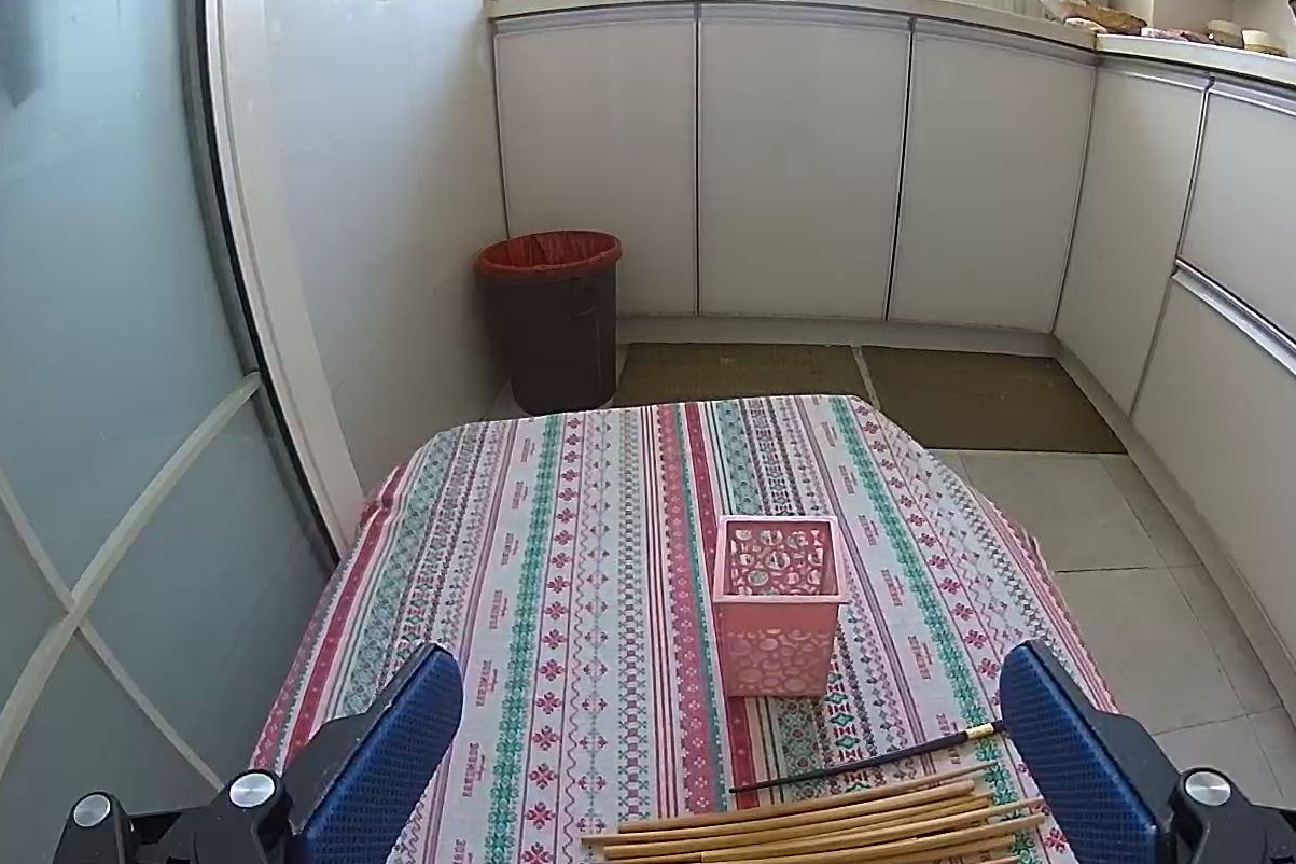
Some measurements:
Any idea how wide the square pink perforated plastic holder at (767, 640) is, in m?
0.073 metres

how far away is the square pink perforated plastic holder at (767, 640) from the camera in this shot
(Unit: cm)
39.5 centimetres

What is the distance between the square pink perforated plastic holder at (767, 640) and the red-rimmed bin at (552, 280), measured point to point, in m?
0.838 metres

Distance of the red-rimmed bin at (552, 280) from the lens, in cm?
104.7 centimetres

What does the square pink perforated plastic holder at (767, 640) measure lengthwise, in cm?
12.1 centimetres

